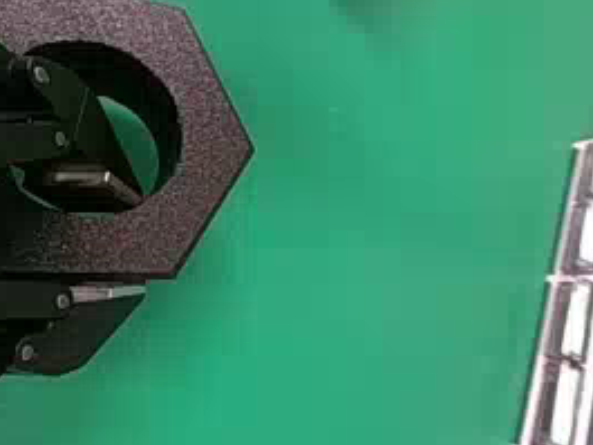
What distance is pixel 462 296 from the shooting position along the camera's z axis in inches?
14.24

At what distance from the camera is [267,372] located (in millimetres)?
256

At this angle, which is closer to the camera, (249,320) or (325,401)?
(249,320)

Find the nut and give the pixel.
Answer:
(211, 128)

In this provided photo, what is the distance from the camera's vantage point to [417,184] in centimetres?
34.0

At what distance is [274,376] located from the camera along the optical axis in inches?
10.17

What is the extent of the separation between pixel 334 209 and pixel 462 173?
0.453 feet

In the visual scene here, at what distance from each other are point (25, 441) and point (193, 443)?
7.0 centimetres

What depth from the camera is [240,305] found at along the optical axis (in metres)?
0.250

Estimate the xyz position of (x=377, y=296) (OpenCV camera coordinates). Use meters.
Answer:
(0.052, 0.048, 0.308)

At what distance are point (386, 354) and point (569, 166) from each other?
32.8cm

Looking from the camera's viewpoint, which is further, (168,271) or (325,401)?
(325,401)

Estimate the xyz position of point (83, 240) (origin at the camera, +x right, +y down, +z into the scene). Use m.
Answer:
(-0.057, 0.005, 0.136)

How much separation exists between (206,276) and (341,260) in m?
0.088

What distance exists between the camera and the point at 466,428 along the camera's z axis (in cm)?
35.3

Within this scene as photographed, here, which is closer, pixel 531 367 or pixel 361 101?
pixel 361 101

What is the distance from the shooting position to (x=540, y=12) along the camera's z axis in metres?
0.474

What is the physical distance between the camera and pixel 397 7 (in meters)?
0.341
